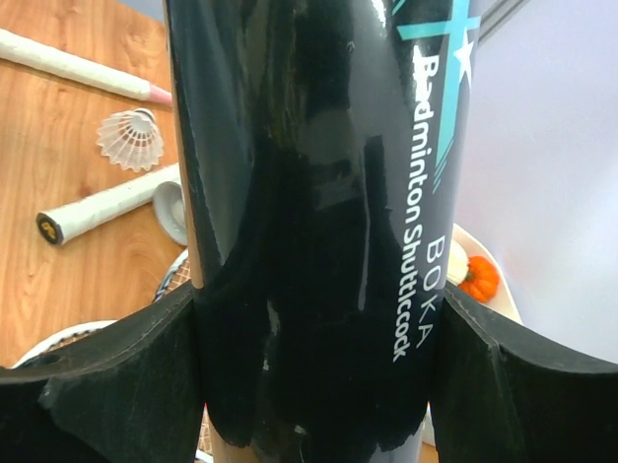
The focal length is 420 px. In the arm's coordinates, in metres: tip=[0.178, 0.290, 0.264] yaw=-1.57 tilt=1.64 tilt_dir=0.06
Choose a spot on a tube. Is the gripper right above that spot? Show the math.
Tube: pixel (323, 83)
Spot straight below the gripper: (83, 460)
Error right in the image ≈ -0.047 m (as if seen from straight overhead; perspective puts the point's pixel right of the landing spot)
Error up in the image ≈ -0.023 m (as if seen from straight overhead; perspective puts the point's pixel above the landing spot)
Image right, in the arm's axes = (cos(yaw), sin(yaw)) = (cos(-1.57), sin(-1.57)) = (0.001, -1.000)
Image up, in the arm's axes = (-sin(yaw), cos(yaw)) = (1.000, 0.001)
Move = error right × image right + error up × image up = -0.047 × (0.001, -1.000) + (-0.023) × (1.000, 0.001) = (-0.023, 0.047) m
New position = tip + move = (0.178, 0.290) + (-0.023, 0.047) = (0.155, 0.337) m
Length of the move = √((-0.023)² + 0.047²) = 0.052 m
Lined up (within 0.02 m)? 0.052 ≥ 0.02, so no
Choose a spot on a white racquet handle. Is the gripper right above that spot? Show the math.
White racquet handle: pixel (74, 219)
Spot straight below the gripper: (83, 460)
Error right in the image ≈ -0.080 m
Error up in the image ≈ 0.162 m
Image right, in the arm's axes = (cos(yaw), sin(yaw)) = (cos(-1.57), sin(-1.57)) = (0.001, -1.000)
Image up, in the arm's axes = (-sin(yaw), cos(yaw)) = (1.000, 0.001)
Move = error right × image right + error up × image up = -0.080 × (0.001, -1.000) + 0.162 × (1.000, 0.001) = (0.162, 0.080) m
New position = tip + move = (0.178, 0.290) + (0.162, 0.080) = (0.340, 0.370) m
Length of the move = √(0.162² + 0.080²) = 0.181 m
Lined up (within 0.02 m)? 0.181 ≥ 0.02, so no
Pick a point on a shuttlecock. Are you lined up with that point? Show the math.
Shuttlecock: pixel (129, 140)
Spot straight below the gripper: (83, 460)
Error right in the image ≈ -0.075 m (as if seen from straight overhead; perspective puts the point's pixel right of the landing spot)
Error up in the image ≈ 0.282 m
Image right, in the arm's axes = (cos(yaw), sin(yaw)) = (cos(-1.57), sin(-1.57)) = (0.001, -1.000)
Image up, in the arm's axes = (-sin(yaw), cos(yaw)) = (1.000, 0.001)
Move = error right × image right + error up × image up = -0.075 × (0.001, -1.000) + 0.282 × (1.000, 0.001) = (0.282, 0.075) m
New position = tip + move = (0.178, 0.290) + (0.282, 0.075) = (0.460, 0.365) m
Length of the move = √(0.282² + 0.075²) = 0.292 m
Lined up (within 0.02 m)? 0.292 ≥ 0.02, so no
